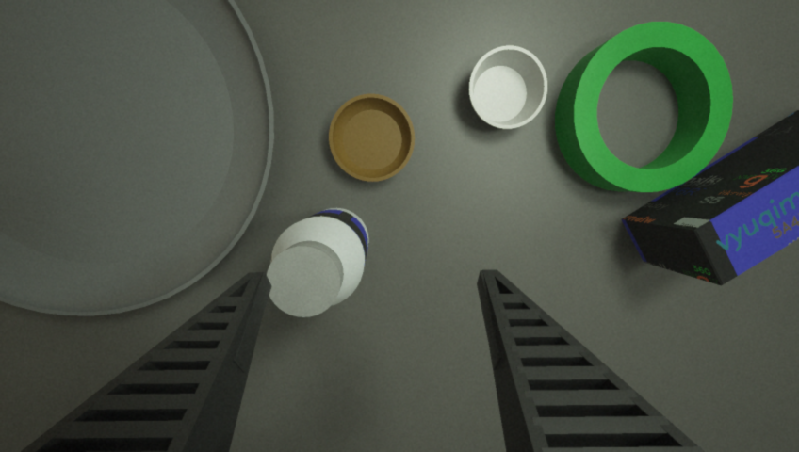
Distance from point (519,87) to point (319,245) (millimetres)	178
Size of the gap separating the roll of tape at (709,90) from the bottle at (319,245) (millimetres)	149
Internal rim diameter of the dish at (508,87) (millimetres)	47
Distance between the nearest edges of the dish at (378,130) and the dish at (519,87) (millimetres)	40
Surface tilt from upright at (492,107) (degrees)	90
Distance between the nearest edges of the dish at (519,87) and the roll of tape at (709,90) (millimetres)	16
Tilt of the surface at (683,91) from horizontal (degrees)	90
